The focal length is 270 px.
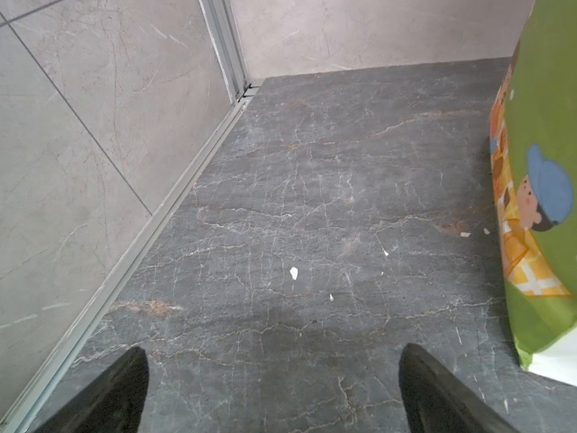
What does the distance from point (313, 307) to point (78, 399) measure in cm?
15.0

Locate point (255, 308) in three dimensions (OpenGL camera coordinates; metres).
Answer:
(-0.025, -0.064, -0.203)

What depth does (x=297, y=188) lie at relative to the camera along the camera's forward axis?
276mm

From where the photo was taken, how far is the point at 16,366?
0.746ft

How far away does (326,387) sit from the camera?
16.4cm

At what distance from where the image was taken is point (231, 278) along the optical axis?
22.4 centimetres

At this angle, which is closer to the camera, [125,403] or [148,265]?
[125,403]

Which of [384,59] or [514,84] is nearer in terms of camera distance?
[514,84]

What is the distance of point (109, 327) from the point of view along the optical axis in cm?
21.5

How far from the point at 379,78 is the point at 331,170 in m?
0.180

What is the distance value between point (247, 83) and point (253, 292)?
40.1cm

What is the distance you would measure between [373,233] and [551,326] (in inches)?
4.43

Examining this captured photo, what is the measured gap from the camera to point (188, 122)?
397 mm

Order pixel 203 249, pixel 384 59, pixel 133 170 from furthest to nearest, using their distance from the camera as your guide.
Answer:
pixel 384 59 > pixel 133 170 > pixel 203 249

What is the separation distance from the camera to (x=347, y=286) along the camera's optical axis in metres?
0.201

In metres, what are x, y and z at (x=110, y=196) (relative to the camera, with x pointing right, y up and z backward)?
(-0.203, 0.022, -0.299)

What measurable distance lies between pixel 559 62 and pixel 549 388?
0.147 meters

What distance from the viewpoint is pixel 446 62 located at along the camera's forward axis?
1.259 ft

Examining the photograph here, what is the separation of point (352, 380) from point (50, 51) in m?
0.349

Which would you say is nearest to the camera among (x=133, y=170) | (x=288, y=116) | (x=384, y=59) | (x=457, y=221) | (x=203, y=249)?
(x=457, y=221)

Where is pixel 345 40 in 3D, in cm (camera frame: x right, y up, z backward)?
(8.4, 24.4, -40.8)

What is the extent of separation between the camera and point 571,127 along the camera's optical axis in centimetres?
11.5

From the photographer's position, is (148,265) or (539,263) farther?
(148,265)
